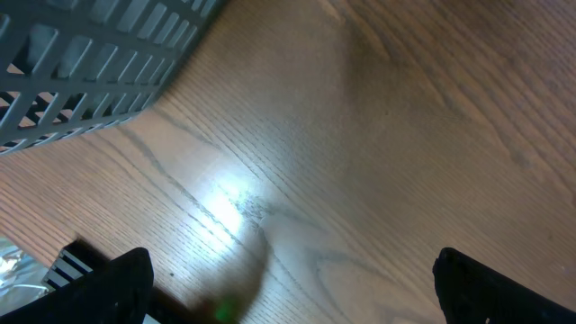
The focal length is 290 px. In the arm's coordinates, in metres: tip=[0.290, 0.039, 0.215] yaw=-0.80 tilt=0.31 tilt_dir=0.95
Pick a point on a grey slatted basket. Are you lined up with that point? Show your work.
Grey slatted basket: pixel (94, 53)
Going straight down, the gripper lands at: (300, 162)
Offset right in the image ≈ -0.117 m
Offset up in the image ≈ 0.083 m
Image right, in the arm's axes = (cos(yaw), sin(yaw)) = (cos(-0.80), sin(-0.80)) = (0.697, -0.717)
Image up, in the arm's axes = (-sin(yaw), cos(yaw)) = (0.717, 0.697)
Move = offset right × image right + offset up × image up = -0.117 × (0.697, -0.717) + 0.083 × (0.717, 0.697) = (-0.022, 0.142) m
Target = tip + move = (0.290, 0.039) + (-0.022, 0.142) = (0.268, 0.181) m
Distance to move = √((-0.022)² + 0.142²) = 0.144 m
Lined up (within 0.02 m)? 0.144 ≥ 0.02, so no
